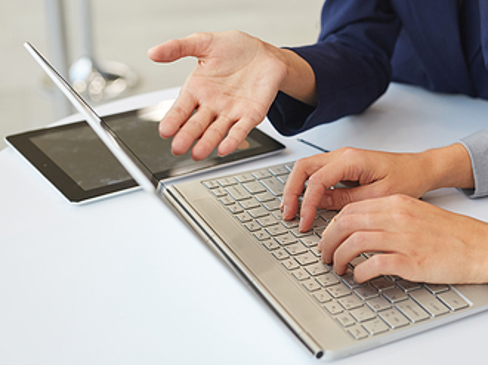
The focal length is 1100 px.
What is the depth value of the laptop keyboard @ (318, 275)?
88.6 centimetres.

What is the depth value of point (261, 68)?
107.2 centimetres.

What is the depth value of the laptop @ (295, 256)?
90.7 centimetres.

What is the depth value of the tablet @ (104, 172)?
103.4 centimetres.

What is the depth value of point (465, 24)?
127.7 centimetres.

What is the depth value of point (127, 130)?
110.6 centimetres.

